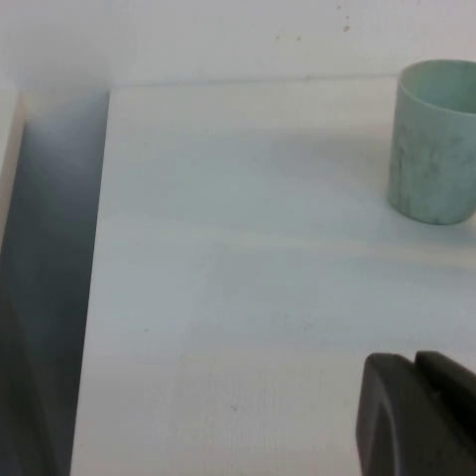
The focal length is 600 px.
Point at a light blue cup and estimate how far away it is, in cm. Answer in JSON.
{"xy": [440, 166], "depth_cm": 37.5}
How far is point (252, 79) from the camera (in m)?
0.600
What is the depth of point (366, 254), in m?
0.391
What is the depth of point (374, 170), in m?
0.470
